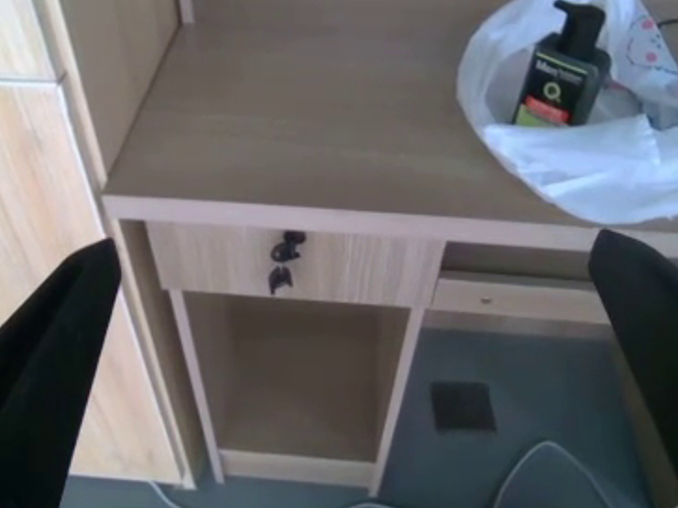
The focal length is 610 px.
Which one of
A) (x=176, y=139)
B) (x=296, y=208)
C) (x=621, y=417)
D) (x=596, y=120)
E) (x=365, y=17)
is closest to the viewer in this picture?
(x=296, y=208)

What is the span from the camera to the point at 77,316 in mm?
104

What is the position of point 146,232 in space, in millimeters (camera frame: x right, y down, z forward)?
(-196, -21, 613)

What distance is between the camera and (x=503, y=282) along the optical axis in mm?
615

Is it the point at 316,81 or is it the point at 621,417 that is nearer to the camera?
the point at 316,81

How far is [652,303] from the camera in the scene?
0.110 meters

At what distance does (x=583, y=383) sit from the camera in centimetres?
117.1

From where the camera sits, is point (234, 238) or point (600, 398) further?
point (600, 398)

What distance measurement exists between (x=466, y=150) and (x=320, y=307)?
57.9 centimetres

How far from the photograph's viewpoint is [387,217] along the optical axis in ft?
1.758

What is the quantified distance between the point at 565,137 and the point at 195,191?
30.9 centimetres

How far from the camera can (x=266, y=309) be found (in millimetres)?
1110

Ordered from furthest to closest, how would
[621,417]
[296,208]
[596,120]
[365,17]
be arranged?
[621,417]
[365,17]
[596,120]
[296,208]

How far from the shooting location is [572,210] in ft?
1.755

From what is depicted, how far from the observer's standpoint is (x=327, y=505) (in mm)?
993

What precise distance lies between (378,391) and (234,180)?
1.660 ft

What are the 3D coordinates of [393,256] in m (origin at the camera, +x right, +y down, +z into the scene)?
(0.050, 0.004, 0.588)

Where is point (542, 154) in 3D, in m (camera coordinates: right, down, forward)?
(0.163, -0.079, 0.510)

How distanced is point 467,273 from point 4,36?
447 mm

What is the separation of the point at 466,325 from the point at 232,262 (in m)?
0.736

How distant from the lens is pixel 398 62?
698 mm

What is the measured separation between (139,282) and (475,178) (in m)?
0.349
